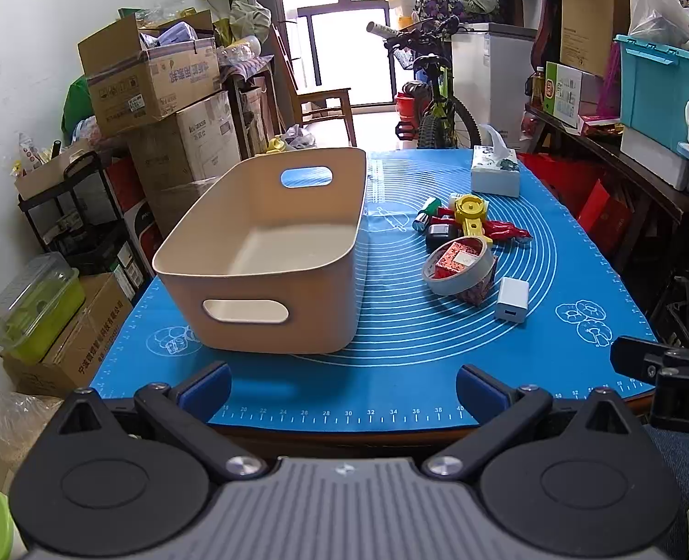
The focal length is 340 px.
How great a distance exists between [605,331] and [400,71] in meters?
3.299

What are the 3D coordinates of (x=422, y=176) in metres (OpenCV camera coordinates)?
(0.155, -0.206, 0.652)

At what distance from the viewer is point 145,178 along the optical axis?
1058mm

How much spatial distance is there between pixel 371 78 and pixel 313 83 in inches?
22.42

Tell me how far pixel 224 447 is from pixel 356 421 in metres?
0.233

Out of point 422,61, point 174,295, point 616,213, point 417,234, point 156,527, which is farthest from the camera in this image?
point 422,61

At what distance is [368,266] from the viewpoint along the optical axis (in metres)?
0.446

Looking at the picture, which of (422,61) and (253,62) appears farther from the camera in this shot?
(253,62)

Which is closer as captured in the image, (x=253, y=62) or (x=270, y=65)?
(x=253, y=62)

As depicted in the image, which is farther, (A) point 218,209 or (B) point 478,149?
(B) point 478,149

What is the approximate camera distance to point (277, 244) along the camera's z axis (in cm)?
51.2

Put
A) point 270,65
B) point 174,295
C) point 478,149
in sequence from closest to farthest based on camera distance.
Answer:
point 174,295, point 478,149, point 270,65

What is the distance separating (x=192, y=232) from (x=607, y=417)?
409mm

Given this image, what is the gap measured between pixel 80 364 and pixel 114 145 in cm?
78.0

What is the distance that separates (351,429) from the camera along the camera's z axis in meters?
0.272

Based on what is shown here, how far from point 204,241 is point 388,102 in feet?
10.406

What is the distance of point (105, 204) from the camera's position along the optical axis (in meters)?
0.996

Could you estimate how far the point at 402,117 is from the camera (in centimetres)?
226.4

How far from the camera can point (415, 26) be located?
5.112 feet

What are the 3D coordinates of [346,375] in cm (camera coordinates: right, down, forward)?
(0.2, 9.0, 31.8)

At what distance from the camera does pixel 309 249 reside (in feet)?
1.605

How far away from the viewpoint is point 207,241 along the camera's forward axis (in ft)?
1.343

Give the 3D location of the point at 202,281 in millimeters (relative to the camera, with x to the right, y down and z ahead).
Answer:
(-119, 1, 271)
